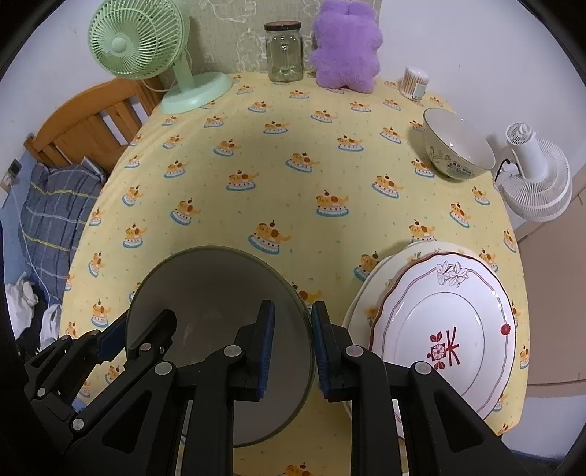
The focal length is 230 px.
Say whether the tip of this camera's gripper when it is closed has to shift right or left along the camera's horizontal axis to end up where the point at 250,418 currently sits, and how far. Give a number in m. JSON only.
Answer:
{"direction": "left", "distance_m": 0.026}

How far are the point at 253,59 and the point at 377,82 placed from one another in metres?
0.299

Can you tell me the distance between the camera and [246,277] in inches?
5.43

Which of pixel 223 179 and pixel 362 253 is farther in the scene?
pixel 223 179

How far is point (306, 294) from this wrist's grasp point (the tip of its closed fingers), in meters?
0.087

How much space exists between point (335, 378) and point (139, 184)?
1.192 ft

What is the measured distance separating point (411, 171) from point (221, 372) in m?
0.323

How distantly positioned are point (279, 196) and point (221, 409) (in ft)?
0.777

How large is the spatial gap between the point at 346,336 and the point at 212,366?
5.6cm

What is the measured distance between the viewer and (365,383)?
0.061m

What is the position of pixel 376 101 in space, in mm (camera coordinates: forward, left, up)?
(347, -166, 292)

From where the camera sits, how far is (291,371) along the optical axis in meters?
0.116

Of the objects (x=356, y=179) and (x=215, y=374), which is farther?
(x=356, y=179)

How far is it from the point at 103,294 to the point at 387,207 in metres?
0.381

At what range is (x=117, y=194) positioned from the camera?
0.914 feet

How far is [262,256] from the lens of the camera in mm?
232

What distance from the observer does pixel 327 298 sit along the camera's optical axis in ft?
0.696

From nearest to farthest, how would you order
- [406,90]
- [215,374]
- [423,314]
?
[215,374]
[423,314]
[406,90]

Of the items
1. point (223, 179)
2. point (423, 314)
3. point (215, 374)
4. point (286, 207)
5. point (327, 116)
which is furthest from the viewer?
point (327, 116)

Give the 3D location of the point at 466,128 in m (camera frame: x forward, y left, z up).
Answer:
(0.235, -0.277, 0.193)

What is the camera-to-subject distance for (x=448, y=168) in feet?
0.769

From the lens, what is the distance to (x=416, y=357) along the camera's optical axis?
16.2 cm

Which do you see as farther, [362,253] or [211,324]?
[362,253]

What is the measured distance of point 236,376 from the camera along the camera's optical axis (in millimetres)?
69

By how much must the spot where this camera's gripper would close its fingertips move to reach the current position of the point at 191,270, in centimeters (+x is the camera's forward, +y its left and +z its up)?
(1.2, 6.8, 2.3)

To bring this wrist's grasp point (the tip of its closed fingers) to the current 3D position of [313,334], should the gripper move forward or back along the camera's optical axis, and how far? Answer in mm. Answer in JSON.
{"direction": "back", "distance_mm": 27}

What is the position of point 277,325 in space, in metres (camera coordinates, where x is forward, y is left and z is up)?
(0.128, 0.008, -0.044)
